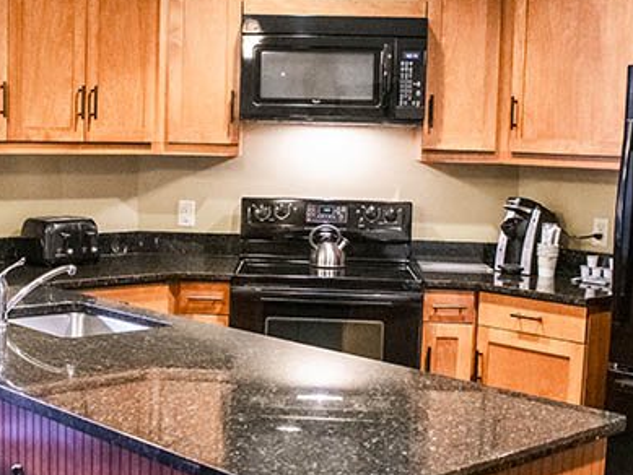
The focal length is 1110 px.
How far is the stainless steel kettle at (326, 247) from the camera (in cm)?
479.7
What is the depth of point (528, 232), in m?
4.746
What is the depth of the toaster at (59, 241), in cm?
464.5
